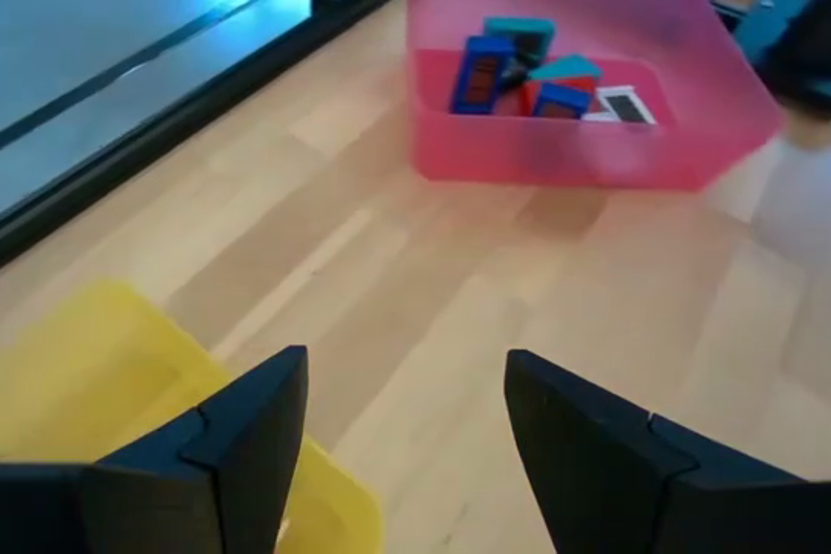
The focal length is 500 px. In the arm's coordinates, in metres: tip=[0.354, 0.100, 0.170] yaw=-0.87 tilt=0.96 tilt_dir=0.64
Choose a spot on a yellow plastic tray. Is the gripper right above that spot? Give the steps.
Yellow plastic tray: at (63, 391)
Spot straight below the gripper: (357, 501)
Offset right in the picture: about -0.160 m
Offset up in the picture: about 0.060 m
Picture right, in the arm's axes = (cos(yaw), sin(yaw)) = (cos(-0.87), sin(-0.87)) = (0.645, -0.764)
Picture up, in the arm's axes = (-sin(yaw), cos(yaw)) = (0.764, 0.645)
Move = offset right * picture right + offset up * picture up = -0.160 * (0.645, -0.764) + 0.060 * (0.764, 0.645) = (-0.057, 0.161) m
Goal = tip + move = (0.354, 0.100) + (-0.057, 0.161) = (0.297, 0.261) m
Distance to move = sqrt((-0.057)^2 + 0.161^2) = 0.171 m
Lined up (within 0.02 m)? 0.171 >= 0.02, so no
